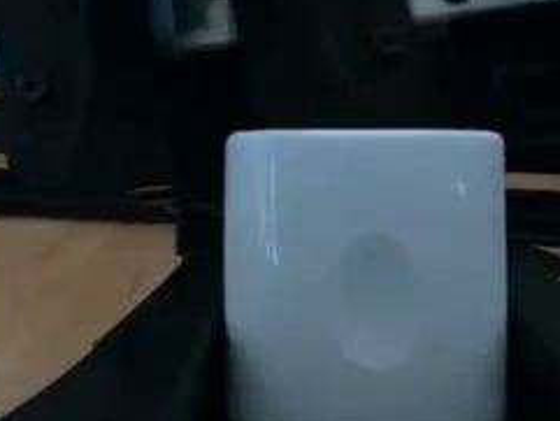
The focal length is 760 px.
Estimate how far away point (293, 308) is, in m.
0.083
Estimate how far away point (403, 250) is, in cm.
8.4
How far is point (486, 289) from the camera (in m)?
0.084
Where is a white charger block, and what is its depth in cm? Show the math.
Pixel: (365, 229)
Opposite edges: (226, 311), (505, 311)
Apparent span = 505 - 226 = 279 px
Actual span: about 3.1 cm
Distance = focal length * actual span / apparent span = 760 * 3.1 / 279 = 8.4 cm
